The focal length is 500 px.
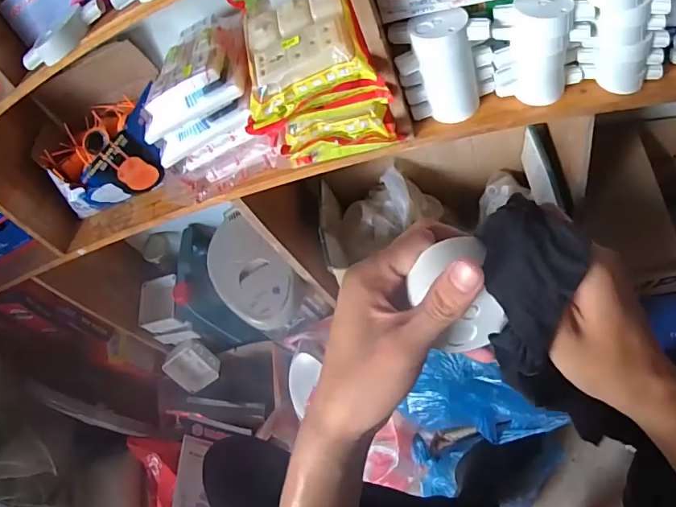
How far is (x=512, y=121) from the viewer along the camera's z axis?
57.8cm

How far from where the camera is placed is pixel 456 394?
0.56 metres

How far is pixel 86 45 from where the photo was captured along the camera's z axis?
440 mm

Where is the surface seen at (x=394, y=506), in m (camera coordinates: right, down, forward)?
(0.066, 0.371, 0.664)

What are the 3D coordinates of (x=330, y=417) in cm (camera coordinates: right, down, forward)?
(-0.7, 9.3, 27.4)

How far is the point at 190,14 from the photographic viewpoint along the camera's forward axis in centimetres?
63.9

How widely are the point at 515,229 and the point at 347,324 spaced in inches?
4.12

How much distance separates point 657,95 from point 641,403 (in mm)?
465

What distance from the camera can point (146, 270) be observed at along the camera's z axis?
1086 millimetres

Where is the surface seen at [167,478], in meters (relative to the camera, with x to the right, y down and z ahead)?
(-0.426, 0.492, 1.016)

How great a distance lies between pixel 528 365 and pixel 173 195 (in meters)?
0.58

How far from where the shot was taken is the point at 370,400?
265 millimetres

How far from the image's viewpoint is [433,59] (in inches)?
20.10

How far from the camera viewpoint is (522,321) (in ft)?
0.76

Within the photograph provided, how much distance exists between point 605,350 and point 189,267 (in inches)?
37.32

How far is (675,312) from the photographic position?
2.314ft
